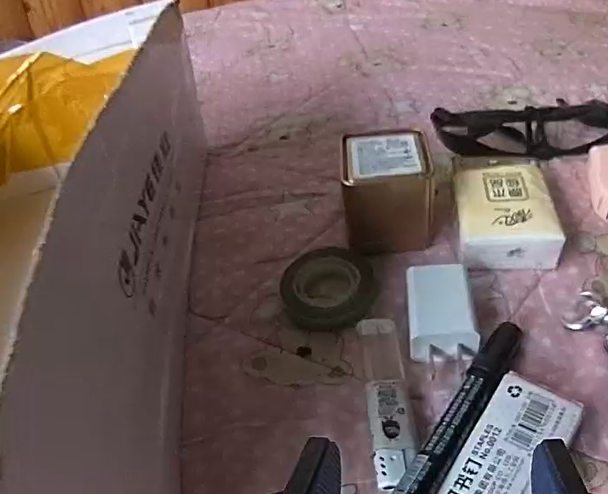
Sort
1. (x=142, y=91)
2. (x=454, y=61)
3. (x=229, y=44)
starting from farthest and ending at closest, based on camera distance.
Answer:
(x=229, y=44) > (x=454, y=61) > (x=142, y=91)

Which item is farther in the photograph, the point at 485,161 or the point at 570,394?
the point at 485,161

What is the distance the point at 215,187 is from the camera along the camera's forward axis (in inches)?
13.81

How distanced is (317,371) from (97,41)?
25.8cm

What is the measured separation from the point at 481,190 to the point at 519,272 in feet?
0.165

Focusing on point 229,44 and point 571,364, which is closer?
point 571,364

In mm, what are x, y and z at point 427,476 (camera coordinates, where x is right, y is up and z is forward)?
(42, -82, 173)

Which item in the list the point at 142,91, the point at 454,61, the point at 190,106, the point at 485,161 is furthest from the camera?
the point at 454,61

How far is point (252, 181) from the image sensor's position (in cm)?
34.9

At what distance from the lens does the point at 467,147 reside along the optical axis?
31.4 cm

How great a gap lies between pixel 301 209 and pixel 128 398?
6.83 inches

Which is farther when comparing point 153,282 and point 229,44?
point 229,44

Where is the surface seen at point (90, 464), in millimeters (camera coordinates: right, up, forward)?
(-66, -59, 136)

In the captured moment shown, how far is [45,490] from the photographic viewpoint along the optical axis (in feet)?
0.361

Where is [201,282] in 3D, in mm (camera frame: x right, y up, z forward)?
(-58, -18, 291)

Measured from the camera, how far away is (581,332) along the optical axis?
0.226m

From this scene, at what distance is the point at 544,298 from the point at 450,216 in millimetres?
77

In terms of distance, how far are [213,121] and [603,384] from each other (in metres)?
0.341

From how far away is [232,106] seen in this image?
1.416 feet

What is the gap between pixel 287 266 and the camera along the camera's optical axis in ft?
0.945

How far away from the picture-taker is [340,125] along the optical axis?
383mm

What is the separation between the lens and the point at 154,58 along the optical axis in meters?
0.255

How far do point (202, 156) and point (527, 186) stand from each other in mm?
211
